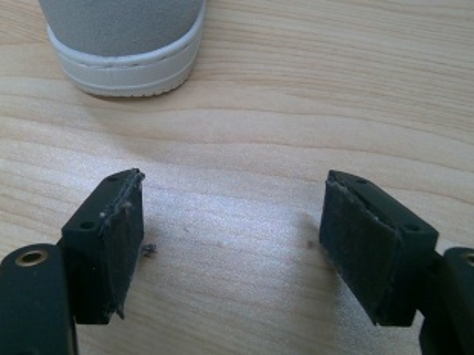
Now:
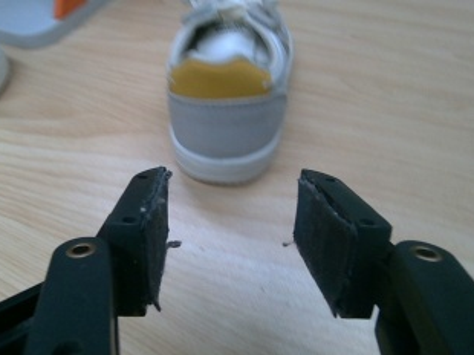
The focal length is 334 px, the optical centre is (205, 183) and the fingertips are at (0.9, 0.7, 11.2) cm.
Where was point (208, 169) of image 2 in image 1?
[108, 78]
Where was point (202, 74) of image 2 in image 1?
out of view
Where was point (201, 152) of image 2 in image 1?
[96, 55]
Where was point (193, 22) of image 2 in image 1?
out of view
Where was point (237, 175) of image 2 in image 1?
[149, 83]
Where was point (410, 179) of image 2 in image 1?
[371, 76]
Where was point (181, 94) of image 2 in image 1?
out of view
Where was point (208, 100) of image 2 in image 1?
out of view
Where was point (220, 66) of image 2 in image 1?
out of view
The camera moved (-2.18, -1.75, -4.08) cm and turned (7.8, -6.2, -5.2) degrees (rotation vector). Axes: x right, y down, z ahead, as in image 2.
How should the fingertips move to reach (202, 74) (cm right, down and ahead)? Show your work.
Same point in image 1: out of view, so can't triangulate
Depth ≈ 13.6 cm
Right of the camera = (x - centre x) · depth / focal length = (202 - 205) · 13.6 / 334 = -0.1 cm
Down from the camera = (y - centre y) · depth / focal length = (74 - 183) · 13.6 / 334 = -4.4 cm
From the fingertips = (right, down, depth) - fingertips = (-0.1, -4.4, 13.6) - (0.9, 0.7, 11.2) = (-1.0, -5.1, 2.4) cm
Between the fingers? no
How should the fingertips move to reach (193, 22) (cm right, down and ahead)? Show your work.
Same point in image 1: out of view, so can't triangulate
Depth ≈ 16.9 cm
Right of the camera = (x - centre x) · depth / focal length = (193 - 205) · 16.9 / 334 = -0.6 cm
Down from the camera = (y - centre y) · depth / focal length = (22 - 183) · 16.9 / 334 = -8.1 cm
From the fingertips = (right, down, depth) - fingertips = (-0.6, -8.1, 16.9) - (0.9, 0.7, 11.2) = (-1.5, -8.8, 5.7) cm
Between the fingers? no
